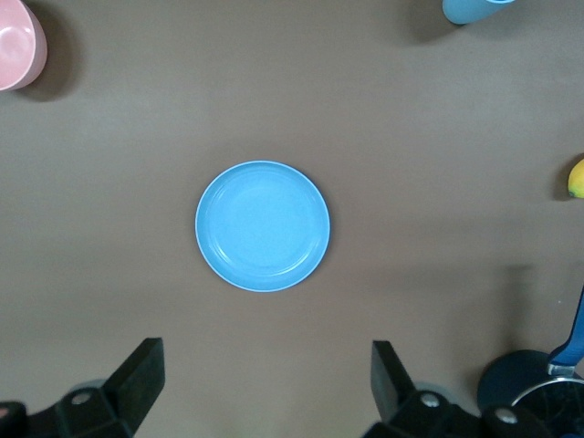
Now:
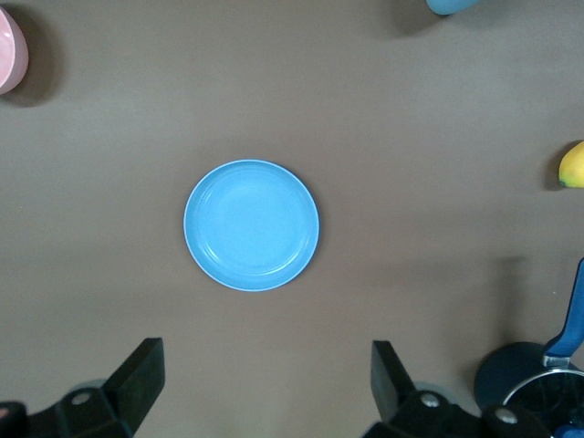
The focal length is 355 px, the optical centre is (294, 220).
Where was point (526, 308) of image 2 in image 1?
[531, 316]
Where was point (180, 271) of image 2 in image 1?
[189, 270]
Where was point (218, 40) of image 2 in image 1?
[236, 42]
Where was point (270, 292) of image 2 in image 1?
[278, 293]
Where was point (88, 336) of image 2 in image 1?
[94, 332]
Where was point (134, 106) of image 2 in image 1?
[150, 104]
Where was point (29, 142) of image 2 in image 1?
[44, 137]
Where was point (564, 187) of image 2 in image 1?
[573, 197]
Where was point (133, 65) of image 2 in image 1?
[151, 63]
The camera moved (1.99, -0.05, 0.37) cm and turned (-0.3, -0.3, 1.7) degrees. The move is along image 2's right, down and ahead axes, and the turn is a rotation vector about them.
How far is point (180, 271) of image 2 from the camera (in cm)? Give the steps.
Match in image 1: (189, 270)
Lens distortion: small
With the camera's turn undone = (189, 270) rotated by (0.3, 0.3, -1.7) degrees = (193, 271)
Parallax in x = 193 − 180 = 13 px
Pixels from centre = 193 − 294 = -101 px
Depth = (focal length × move right − pixels from centre × move ahead) / parallax = (355 × 1.99 − (-101) × 0.37) / 13 = (706.45 − (-37.37)) / 13 = 743.82 / 13 = 57.2 cm
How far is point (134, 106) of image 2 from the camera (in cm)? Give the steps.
Match in image 1: (150, 104)
Lens distortion: small
With the camera's turn undone = (150, 104) rotated by (0.3, 0.3, -1.7) degrees = (149, 106)
Parallax in x = 149 − 134 = 15 px
Pixels from centre = 149 − 294 = -145 px
Depth = (focal length × move right − pixels from centre × move ahead) / parallax = (355 × 1.99 − (-145) × 0.37) / 15 = (706.45 − (-53.65)) / 15 = 760.1 / 15 = 50.7 cm
